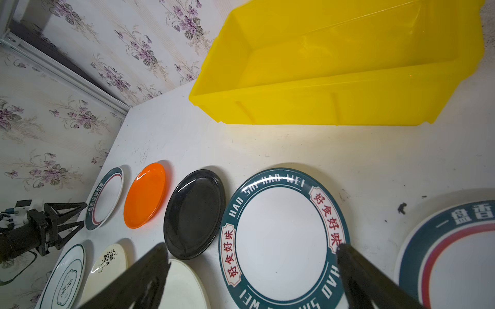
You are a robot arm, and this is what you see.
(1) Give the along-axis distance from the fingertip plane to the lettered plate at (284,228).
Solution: Approx. 10.8 centimeters.
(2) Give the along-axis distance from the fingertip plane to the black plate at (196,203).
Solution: Approx. 20.0 centimeters.
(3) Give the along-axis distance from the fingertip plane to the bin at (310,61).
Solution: Approx. 31.6 centimeters.
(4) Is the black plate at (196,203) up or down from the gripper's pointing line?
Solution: In the gripper frame, pointing straight at the black plate at (196,203) requires the gripper to move down.
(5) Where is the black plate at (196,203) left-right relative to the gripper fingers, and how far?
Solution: 10.2 centimeters to the left to line up with the black plate at (196,203).
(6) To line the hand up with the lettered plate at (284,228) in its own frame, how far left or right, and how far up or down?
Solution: The in-plane displacement from the gripper axis to the lettered plate at (284,228) amounts to 4.9 centimeters to the right and 10.6 centimeters down.
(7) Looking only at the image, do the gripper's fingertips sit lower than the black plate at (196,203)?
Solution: Yes.
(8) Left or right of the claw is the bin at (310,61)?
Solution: Easy: right.
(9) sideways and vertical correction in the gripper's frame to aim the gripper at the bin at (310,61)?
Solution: In the tool frame, pointing the fingers straight at the bin at (310,61) calls for a shift of 12.1 centimeters to the right and 8.5 centimeters up.
